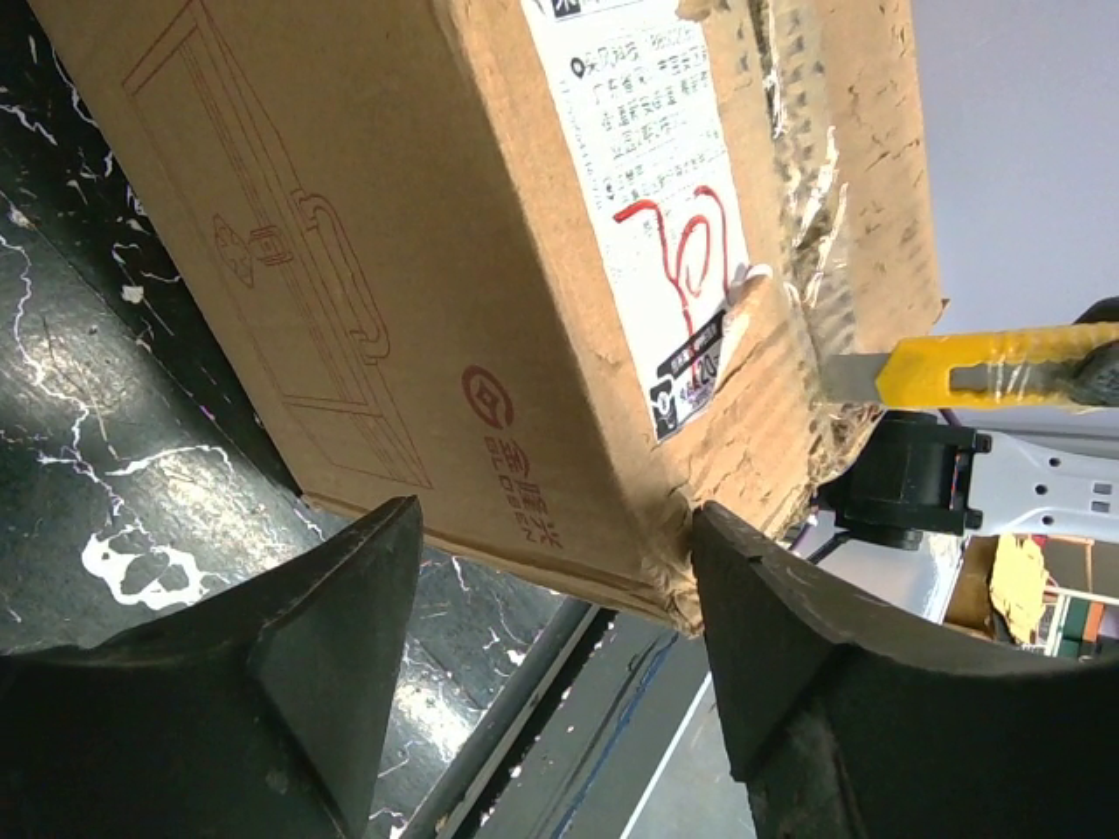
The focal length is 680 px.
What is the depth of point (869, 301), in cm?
20.5
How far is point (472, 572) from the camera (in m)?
0.346
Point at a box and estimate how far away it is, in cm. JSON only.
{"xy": [527, 261], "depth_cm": 11.5}
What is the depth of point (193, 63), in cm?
15.0
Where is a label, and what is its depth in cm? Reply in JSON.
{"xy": [626, 69], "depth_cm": 12.3}
